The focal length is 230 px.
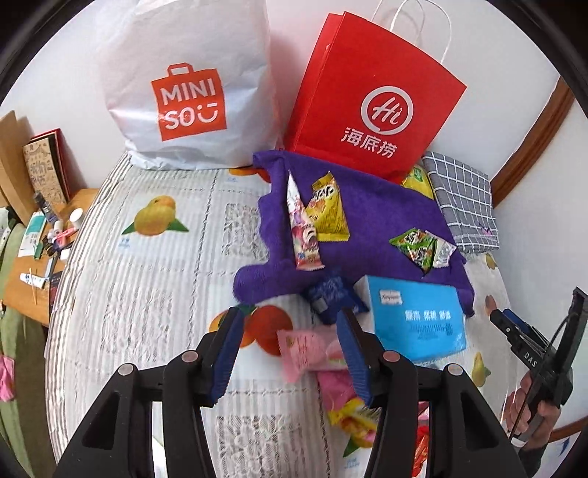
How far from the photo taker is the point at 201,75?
6.79 inches

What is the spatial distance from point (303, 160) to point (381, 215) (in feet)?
0.516

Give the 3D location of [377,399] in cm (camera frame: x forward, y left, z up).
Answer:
(6.3, -3.0, -5.0)

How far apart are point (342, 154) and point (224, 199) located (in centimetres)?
19.9

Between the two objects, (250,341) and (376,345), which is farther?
(250,341)

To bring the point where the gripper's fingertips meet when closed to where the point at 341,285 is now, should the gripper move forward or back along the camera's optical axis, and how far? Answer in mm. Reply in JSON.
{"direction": "forward", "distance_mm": 70}

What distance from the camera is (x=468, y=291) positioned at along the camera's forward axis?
27.7 cm

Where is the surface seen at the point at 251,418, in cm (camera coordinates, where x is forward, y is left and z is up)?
(16.1, 3.4, -14.5)

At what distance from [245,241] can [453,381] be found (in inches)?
9.35

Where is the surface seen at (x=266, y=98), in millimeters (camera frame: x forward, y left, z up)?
(232, 29, 196)

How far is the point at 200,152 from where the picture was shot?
0.267 m

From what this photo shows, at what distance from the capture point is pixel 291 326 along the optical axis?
0.722ft

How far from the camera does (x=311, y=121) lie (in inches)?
11.10

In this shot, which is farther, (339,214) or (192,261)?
(339,214)

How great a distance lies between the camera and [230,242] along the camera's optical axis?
0.824ft

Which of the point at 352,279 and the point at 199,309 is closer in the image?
the point at 199,309

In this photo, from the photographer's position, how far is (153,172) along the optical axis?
0.280m

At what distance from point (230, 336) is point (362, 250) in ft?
0.795

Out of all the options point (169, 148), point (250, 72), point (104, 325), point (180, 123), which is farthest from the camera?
point (169, 148)

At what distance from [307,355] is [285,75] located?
415 millimetres

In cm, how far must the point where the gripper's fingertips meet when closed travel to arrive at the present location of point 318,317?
11.0

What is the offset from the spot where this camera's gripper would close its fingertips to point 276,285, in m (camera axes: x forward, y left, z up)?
(0.083, 0.013, 0.007)

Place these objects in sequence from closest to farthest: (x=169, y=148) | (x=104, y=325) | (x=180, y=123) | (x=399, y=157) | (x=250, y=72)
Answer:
1. (x=104, y=325)
2. (x=250, y=72)
3. (x=180, y=123)
4. (x=169, y=148)
5. (x=399, y=157)

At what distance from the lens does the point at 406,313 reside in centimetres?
19.3

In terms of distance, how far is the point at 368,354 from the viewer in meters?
0.078

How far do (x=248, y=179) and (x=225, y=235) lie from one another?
4.21 inches

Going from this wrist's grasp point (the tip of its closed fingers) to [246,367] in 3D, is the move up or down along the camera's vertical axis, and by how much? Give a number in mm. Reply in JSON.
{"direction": "down", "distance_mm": 68}
